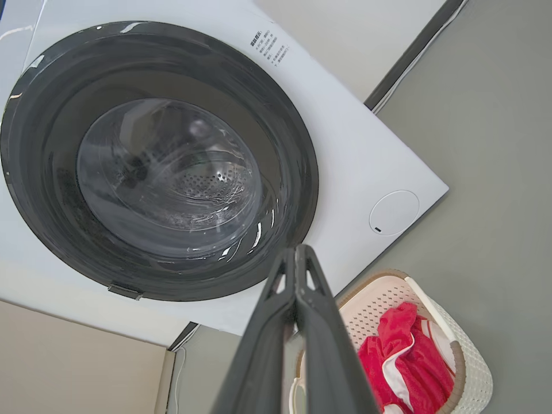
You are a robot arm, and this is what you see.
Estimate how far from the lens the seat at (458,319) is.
This photo doesn't show any seat.
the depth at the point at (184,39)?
Roughly 35.3cm.
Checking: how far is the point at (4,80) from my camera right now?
Roughly 38.2cm.
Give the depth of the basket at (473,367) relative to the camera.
Roughly 31.2cm.
